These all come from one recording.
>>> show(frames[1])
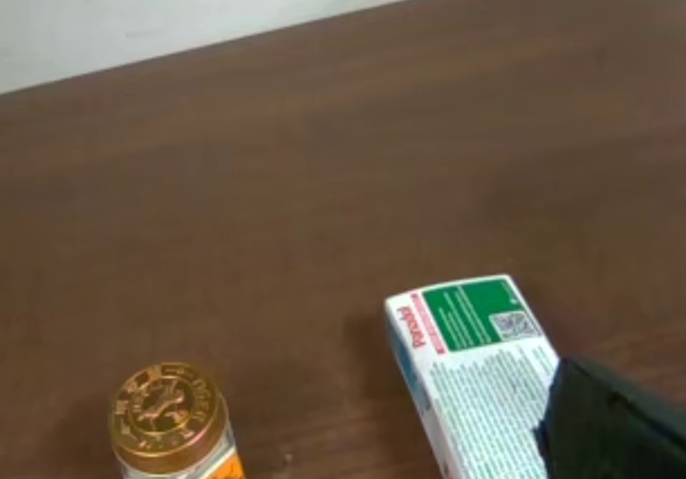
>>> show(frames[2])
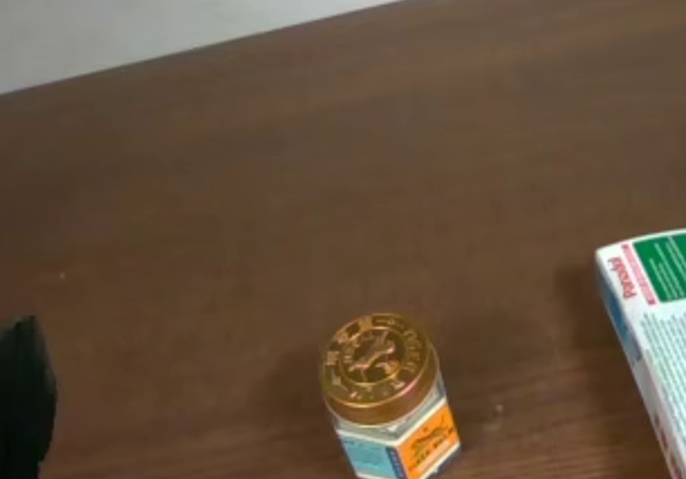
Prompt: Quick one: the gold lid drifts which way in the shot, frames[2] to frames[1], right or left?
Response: Left.

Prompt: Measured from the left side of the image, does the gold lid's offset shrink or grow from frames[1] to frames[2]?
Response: Grow.

